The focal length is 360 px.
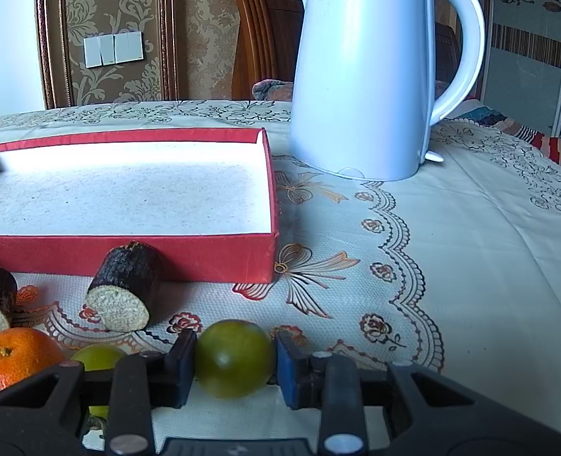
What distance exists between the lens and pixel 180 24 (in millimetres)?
1022

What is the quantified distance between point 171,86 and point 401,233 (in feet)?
3.339

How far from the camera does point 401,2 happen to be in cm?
28.3

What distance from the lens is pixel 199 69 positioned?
115.6 centimetres

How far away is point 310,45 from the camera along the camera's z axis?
0.341m

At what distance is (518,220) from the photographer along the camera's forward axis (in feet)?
1.028

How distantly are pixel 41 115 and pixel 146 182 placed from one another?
46.9 cm

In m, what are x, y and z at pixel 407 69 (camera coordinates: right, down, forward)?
(0.126, -0.153, 0.317)

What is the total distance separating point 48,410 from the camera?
0.055 metres

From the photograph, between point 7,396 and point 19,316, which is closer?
point 7,396

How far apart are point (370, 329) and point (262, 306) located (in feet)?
0.196

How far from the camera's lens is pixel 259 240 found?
0.194m

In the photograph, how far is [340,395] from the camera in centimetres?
7.3

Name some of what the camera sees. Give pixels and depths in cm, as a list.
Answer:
- round green fruit (235, 364): 12.1 cm

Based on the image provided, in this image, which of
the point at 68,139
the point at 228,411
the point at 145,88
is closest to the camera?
the point at 228,411

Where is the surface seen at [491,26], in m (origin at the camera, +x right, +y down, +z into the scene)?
(2.077, -1.923, 2.688)

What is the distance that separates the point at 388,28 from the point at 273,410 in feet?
1.060

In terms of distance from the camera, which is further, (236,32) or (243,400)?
(236,32)
